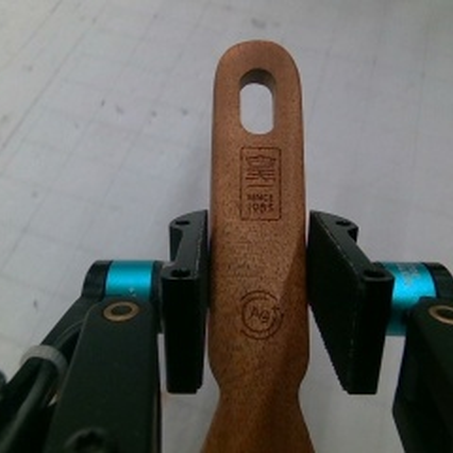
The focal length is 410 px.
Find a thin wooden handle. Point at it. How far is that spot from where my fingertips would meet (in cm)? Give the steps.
Where the fingertips would meet: pixel (254, 253), depth ≈ 11.4 cm
Thin wooden handle: pixel (259, 297), depth ≈ 8.6 cm
Ahead = object depth - fingertip depth = 8.6 - 11.4 = -2.8 cm
Right of the fingertips ≈ -0.1 cm
Down from the fingertips ≈ 0.8 cm
Total distance = √(ahead² + right² + down²) = √((-2.8)² + (-0.1)² + 0.8²) = 2.9 cm
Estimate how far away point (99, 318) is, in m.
0.066
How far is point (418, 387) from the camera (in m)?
0.066
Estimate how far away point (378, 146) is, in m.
0.182
